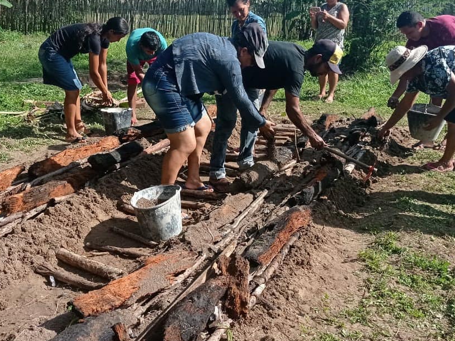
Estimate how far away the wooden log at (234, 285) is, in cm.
280.5
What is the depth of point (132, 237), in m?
3.85
